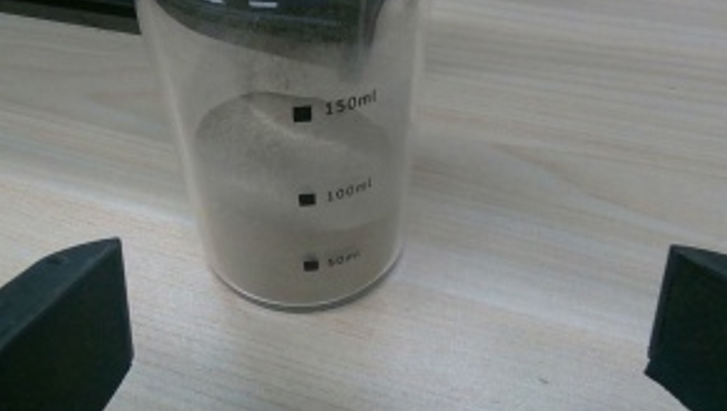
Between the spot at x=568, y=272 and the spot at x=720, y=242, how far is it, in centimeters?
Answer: Close to 5.9 cm.
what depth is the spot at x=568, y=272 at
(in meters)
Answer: Roughly 0.185 m from the viewpoint.
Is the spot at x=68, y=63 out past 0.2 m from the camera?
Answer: yes
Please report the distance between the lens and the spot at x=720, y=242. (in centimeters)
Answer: Roughly 19.6 cm.
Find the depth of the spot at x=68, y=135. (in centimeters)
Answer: Approximately 21.1 cm.
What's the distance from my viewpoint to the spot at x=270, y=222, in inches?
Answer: The camera is 5.8 in from the spot at x=270, y=222.
